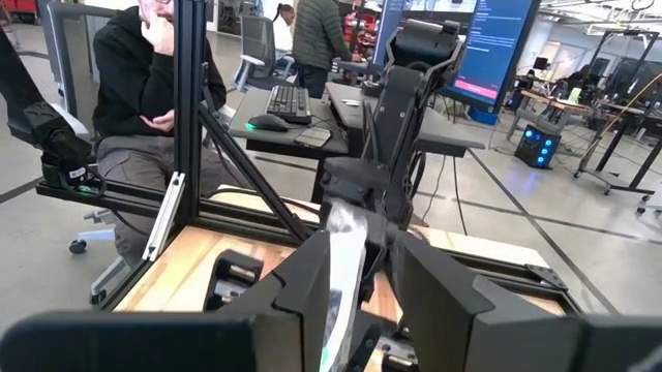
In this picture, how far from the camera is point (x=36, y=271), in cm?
approximately 145.3 cm

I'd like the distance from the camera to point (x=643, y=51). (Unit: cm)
approximately 428.5 cm

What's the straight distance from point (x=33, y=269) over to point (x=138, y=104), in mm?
approximately 914 mm

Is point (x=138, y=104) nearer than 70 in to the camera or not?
yes

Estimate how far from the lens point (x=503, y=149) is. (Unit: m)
approximately 5.088 m

